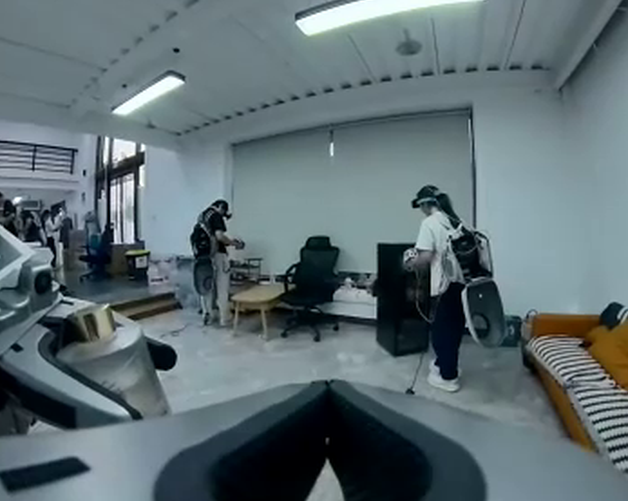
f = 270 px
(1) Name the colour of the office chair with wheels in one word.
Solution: Black
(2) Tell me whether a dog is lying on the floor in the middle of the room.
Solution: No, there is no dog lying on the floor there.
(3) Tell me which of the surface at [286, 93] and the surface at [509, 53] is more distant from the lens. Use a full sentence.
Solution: Of the two, the surface at [286, 93] and the surface at [509, 53], the farther is the surface at [286, 93].
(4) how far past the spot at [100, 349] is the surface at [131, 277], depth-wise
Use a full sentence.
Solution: Subtracting the depth of the spot at [100, 349] from that of the surface at [131, 277] gives 4.95m.
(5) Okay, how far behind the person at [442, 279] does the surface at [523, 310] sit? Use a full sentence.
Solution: The range offset of the surface at [523, 310] beyond the person at [442, 279] is 0.81m.
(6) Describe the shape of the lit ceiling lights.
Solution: Long and rectangular
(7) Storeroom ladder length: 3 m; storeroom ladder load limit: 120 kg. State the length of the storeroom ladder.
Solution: The storeroom ladder is 3 m long.
